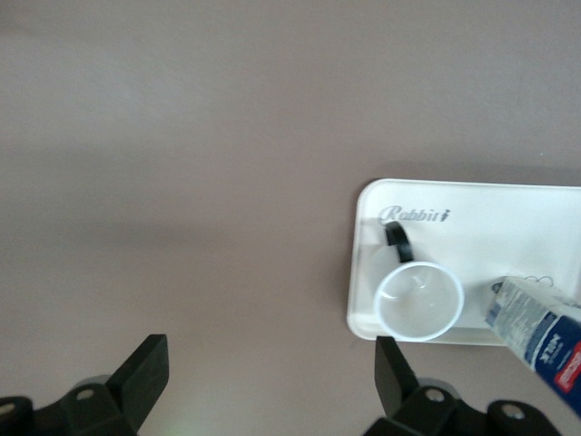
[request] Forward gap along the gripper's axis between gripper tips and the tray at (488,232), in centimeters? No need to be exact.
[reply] 28 centimeters
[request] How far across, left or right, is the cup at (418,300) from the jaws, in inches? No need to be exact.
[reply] Right 7 inches
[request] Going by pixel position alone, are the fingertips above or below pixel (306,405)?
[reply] Above
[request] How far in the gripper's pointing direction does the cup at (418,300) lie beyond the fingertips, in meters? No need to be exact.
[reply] 0.29 meters
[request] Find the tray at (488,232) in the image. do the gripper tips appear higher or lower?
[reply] Lower
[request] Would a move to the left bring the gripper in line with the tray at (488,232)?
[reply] No
